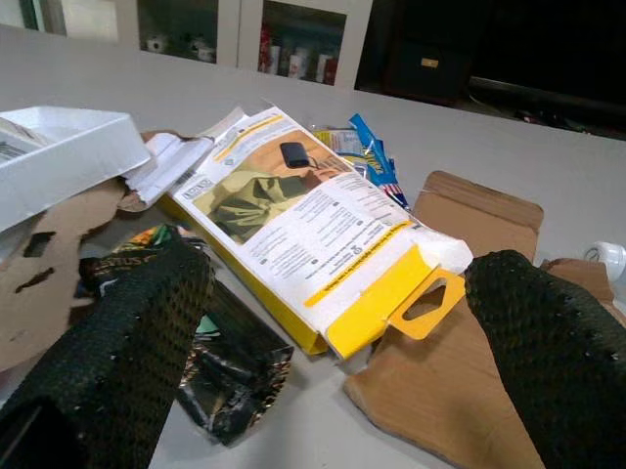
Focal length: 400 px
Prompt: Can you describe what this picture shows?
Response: Two dark, textured gripper fingers reach over a pale surface scattered with empty packaging, including a printed box, cardboard pieces and crumpled wrappers.

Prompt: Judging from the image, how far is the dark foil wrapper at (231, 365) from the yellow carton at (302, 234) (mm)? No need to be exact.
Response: about 84 millimetres

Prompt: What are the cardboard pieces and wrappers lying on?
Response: A pale, flat surface

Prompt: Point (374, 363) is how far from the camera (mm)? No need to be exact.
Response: about 197 millimetres

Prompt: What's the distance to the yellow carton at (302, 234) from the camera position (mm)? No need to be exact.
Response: about 222 millimetres

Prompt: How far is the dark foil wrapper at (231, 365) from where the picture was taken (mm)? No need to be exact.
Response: about 163 millimetres

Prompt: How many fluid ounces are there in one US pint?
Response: 16 fluid ounces

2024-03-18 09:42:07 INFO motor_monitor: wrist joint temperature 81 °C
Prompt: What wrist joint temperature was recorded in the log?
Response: 81 °C

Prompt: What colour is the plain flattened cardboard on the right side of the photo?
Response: The cardboard is brown.

